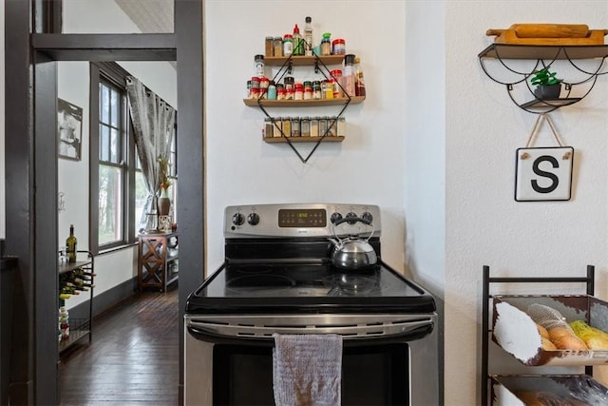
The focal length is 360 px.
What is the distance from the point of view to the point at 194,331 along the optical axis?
40.2 inches

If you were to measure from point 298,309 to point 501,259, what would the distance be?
77cm

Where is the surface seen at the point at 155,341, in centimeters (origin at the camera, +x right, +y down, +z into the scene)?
(-117, 109, 286)

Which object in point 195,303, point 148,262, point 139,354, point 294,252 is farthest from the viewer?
point 148,262

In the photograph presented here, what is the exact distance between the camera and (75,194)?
124 inches

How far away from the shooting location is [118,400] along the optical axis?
6.59 ft

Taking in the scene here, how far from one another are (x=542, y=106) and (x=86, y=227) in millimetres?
3542

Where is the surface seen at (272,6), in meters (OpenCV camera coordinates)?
(-0.15, -0.95, 1.75)

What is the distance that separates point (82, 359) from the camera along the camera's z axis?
8.27 feet

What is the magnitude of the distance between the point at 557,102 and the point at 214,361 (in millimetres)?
1374

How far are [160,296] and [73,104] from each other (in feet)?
7.43

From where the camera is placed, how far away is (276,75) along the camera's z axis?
1.74 m

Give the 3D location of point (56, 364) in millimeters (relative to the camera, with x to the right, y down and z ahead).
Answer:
(-1323, 864, 1936)

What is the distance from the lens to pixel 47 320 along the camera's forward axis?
6.05 ft

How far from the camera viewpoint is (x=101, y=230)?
12.4 ft

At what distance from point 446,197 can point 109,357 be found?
253cm

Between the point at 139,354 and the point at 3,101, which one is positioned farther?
the point at 139,354

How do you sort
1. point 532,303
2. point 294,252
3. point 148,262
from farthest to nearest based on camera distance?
point 148,262
point 294,252
point 532,303

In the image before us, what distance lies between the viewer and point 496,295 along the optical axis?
1284mm

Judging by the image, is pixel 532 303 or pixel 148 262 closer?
pixel 532 303

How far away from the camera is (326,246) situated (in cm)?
159

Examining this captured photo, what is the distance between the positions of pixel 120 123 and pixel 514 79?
13.6ft
